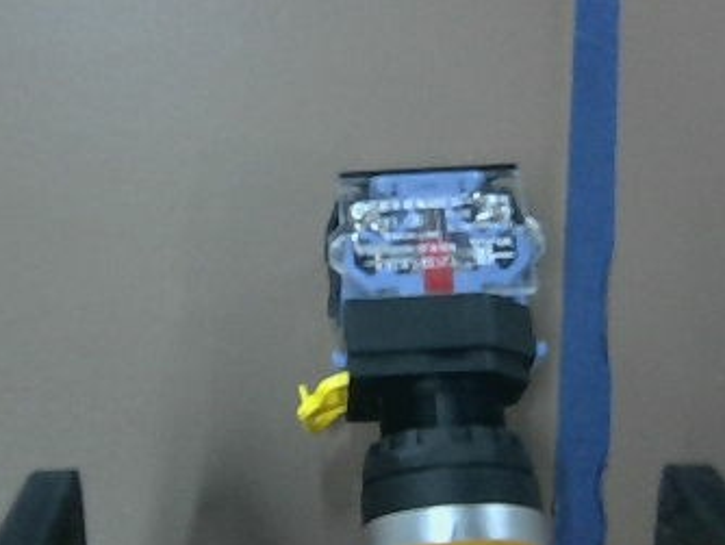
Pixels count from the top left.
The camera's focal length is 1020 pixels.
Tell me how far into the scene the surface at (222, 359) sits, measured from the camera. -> The depth is 19.6 centimeters.
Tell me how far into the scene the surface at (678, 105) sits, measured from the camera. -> The depth is 21.9 centimeters.
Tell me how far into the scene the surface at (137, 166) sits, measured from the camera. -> The depth is 21.0 centimeters.
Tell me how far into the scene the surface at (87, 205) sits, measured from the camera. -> The depth is 20.7 centimeters.
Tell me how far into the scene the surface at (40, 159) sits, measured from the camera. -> The depth is 21.0 centimeters.
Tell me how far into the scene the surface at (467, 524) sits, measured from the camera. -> The depth is 15.9 centimeters.
